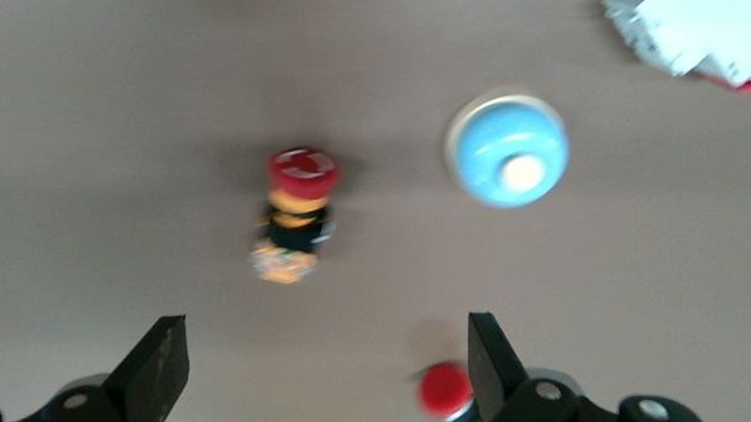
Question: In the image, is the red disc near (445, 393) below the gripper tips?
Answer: Yes.

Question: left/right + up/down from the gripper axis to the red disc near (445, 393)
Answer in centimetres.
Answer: You'd move 7cm right and 13cm down.

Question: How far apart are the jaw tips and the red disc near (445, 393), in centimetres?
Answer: 21cm.

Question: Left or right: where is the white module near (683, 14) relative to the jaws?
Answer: Hmm, right.

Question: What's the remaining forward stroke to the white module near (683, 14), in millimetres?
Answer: 64mm more.

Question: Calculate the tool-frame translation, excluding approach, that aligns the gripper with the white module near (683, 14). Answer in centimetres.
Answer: Shift 16cm right and 11cm up.

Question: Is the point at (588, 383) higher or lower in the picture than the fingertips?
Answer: The point at (588, 383) is lower in the picture.

